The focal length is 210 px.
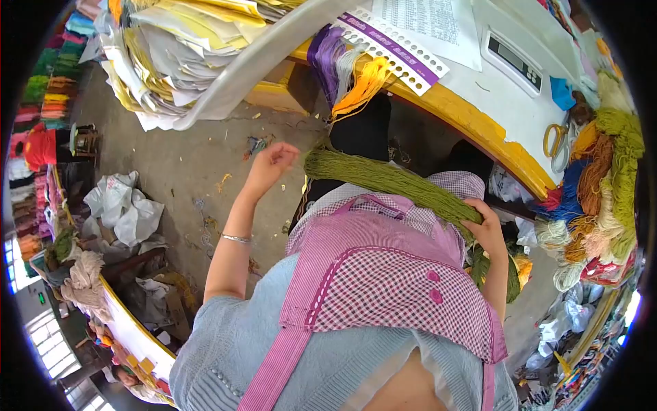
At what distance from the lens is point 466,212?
14.56 inches

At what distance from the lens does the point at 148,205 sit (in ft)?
3.33

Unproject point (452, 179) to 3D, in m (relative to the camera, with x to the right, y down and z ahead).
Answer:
(0.297, -0.064, 0.429)

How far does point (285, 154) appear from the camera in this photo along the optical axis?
450 mm

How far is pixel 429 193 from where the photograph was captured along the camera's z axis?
0.39 m

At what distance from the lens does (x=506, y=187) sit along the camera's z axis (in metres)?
0.62

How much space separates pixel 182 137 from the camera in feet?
3.50

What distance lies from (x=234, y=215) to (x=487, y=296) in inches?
21.13

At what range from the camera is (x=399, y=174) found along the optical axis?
405mm

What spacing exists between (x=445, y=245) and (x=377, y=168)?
8.60 inches

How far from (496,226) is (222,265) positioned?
1.768ft

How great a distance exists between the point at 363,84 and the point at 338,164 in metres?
0.17

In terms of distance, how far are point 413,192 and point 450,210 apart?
9.2 cm

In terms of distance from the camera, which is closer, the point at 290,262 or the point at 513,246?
the point at 290,262

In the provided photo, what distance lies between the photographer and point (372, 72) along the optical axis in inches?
10.62

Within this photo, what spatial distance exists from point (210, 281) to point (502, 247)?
57.4cm

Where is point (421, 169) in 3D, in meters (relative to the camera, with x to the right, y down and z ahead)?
(0.441, -0.174, 0.895)

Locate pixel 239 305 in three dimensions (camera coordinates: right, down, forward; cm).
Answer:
(-10.4, 12.0, 22.4)

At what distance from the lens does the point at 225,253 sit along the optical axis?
359 millimetres
